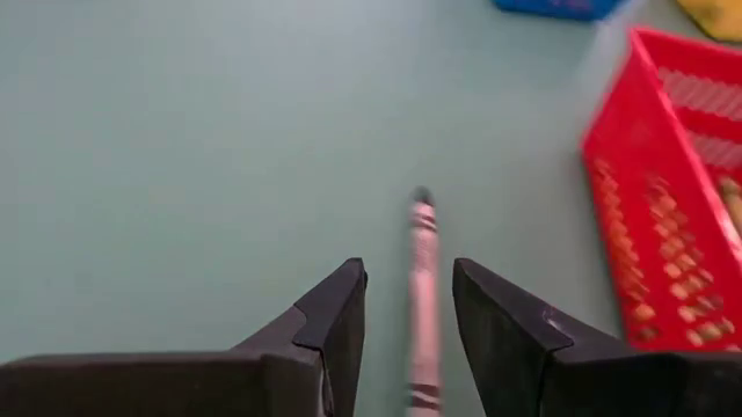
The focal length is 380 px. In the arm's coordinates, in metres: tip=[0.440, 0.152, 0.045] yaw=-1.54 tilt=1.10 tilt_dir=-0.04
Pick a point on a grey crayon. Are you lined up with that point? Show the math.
Grey crayon: at (422, 302)
Where the gripper would land, going straight down: (383, 345)
Error right in the picture ≈ 0.016 m
Error up in the picture ≈ 0.017 m
Picture right, in the arm's axes = (cos(yaw), sin(yaw)) = (cos(-1.54), sin(-1.54)) = (0.031, -1.000)
Picture up, in the arm's axes = (-sin(yaw), cos(yaw)) = (1.000, 0.031)
Move = error right * picture right + error up * picture up = 0.016 * (0.031, -1.000) + 0.017 * (1.000, 0.031) = (0.017, -0.015) m
Target = tip + move = (0.440, 0.152) + (0.017, -0.015) = (0.457, 0.137) m
Length of the move = sqrt(0.017^2 + (-0.015)^2) = 0.023 m
Lined up (within 0.02 m)? 0.023 >= 0.02, so no
